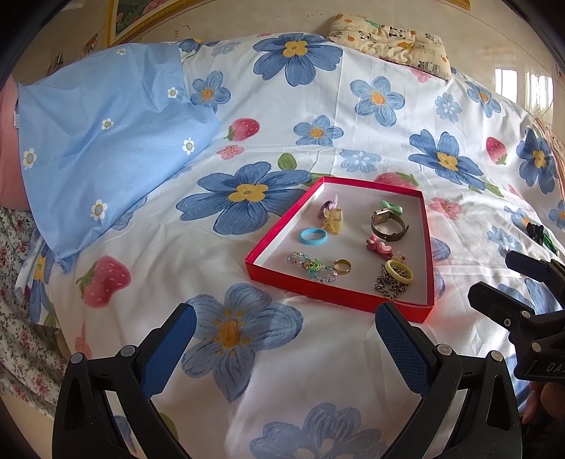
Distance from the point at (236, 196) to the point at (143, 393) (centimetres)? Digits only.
40.7
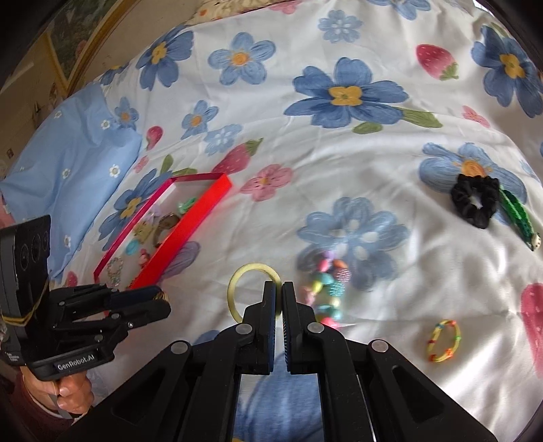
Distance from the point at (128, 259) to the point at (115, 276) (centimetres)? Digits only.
4.2
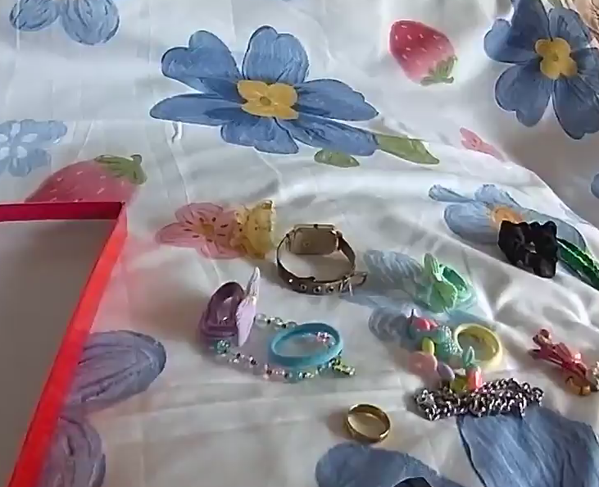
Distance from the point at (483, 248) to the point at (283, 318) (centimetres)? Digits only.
21.8
